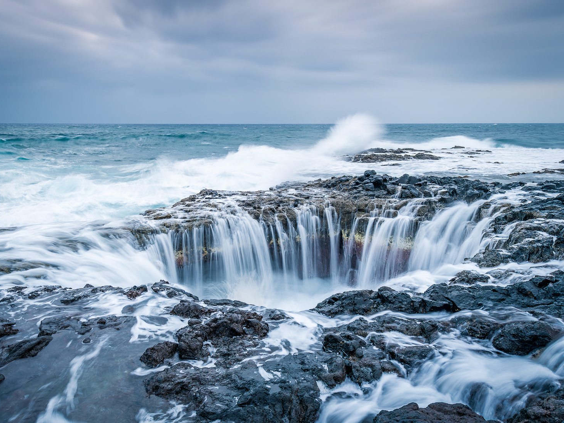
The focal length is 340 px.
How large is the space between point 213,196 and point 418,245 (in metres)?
6.25

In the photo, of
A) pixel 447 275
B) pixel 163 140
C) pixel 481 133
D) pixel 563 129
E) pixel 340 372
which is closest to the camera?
pixel 340 372

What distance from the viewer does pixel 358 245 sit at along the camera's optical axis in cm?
892

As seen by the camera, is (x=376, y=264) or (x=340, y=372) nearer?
(x=340, y=372)

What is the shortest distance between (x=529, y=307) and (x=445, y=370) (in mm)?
1788

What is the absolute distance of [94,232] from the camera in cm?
764

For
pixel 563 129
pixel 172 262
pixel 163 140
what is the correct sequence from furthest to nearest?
pixel 563 129 → pixel 163 140 → pixel 172 262

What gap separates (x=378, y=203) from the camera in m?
9.35

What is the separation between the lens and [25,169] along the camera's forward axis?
2148cm

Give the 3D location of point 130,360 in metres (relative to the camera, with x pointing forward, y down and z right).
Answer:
(3.84, 1.70, -1.73)

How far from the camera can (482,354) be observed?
385 centimetres

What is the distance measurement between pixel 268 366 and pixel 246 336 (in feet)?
2.48

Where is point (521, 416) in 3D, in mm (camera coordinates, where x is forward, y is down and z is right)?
(2716, 1633, 1913)

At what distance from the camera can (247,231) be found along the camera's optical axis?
28.5 feet

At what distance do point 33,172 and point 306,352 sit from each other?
22.8m

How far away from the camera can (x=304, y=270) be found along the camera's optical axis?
8.91m

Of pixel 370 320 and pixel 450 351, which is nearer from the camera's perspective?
pixel 450 351

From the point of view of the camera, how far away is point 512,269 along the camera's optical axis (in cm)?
581

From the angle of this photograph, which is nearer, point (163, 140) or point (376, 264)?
point (376, 264)

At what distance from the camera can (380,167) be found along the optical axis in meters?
18.9

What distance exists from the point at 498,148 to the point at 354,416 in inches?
1635

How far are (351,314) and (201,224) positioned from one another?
15.3 ft

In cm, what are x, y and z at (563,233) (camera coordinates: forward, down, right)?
(622, 40, 512)
